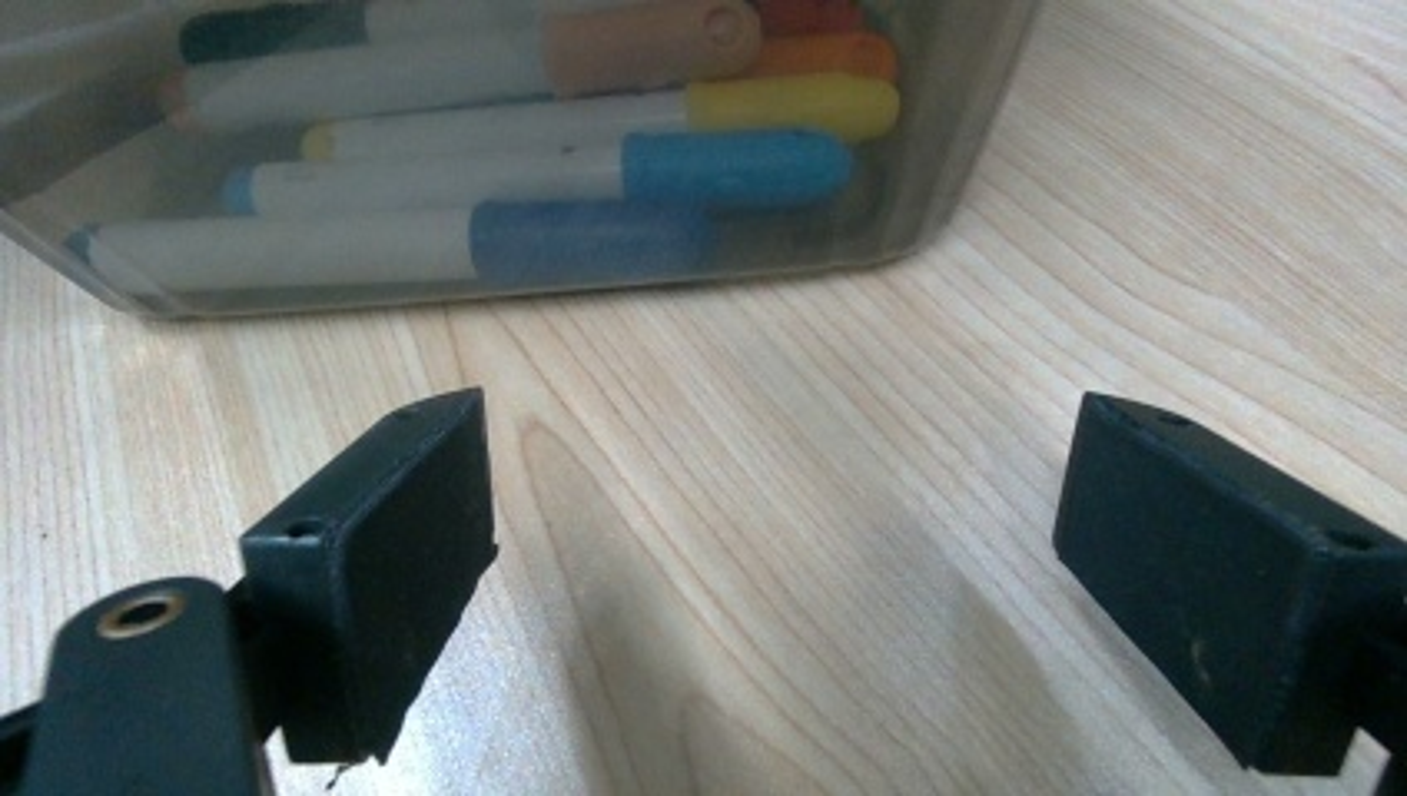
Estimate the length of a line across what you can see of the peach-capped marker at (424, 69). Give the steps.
Physical size: about 10.3 cm
Edge pixels: (164, 99), (757, 33)
Size in the image = sqrt((757 - 164)^2 + (99 - 33)^2) = 597 px
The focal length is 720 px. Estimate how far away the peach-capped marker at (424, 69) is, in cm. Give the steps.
Distance = focal length * physical size / size in the image = 720 * 10.3 / 597 = 12.4 cm
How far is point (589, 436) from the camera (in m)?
0.139
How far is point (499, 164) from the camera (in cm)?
13.5
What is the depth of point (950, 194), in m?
0.144
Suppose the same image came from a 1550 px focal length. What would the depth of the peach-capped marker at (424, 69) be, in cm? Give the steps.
Distance = focal length * physical size / size in the image = 1550 * 10.3 / 597 = 26.7 cm
